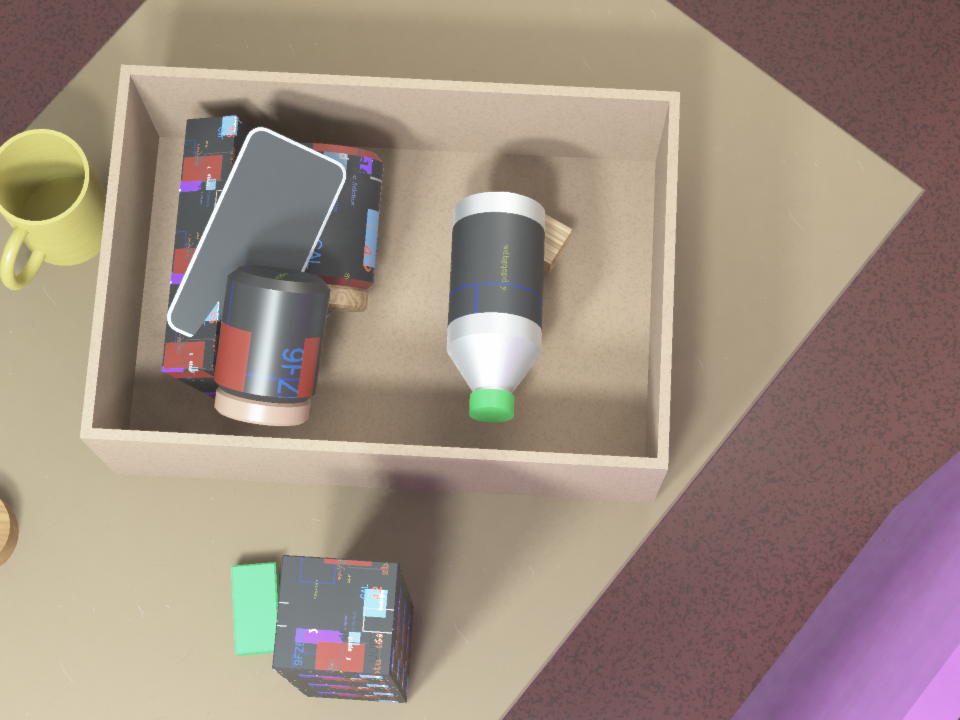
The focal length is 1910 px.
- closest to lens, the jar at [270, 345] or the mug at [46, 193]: The jar.
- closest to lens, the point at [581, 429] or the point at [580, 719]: The point at [581, 429].
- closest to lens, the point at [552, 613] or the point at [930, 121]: The point at [552, 613].
